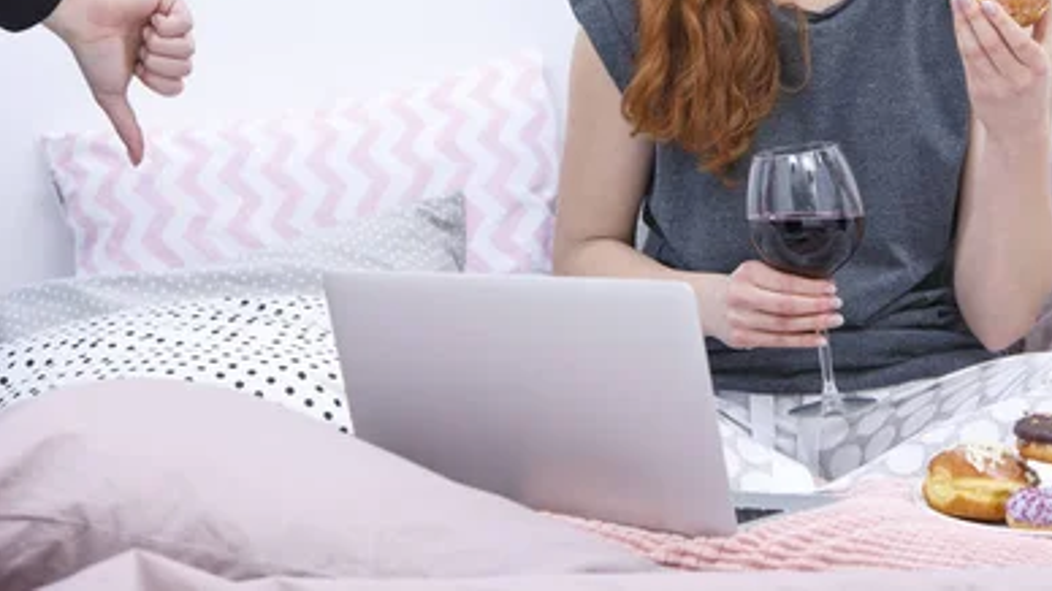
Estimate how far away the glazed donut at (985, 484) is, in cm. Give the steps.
Endpoints: (922, 484), (1035, 484)
True size ≈ 9.9 cm
Size in pixels = 1035 - 922 = 113 px
Focal length ≈ 2150 px
Depth = focal length · true size / size in pixels = 2150 · 9.9 / 113 = 188.4 cm
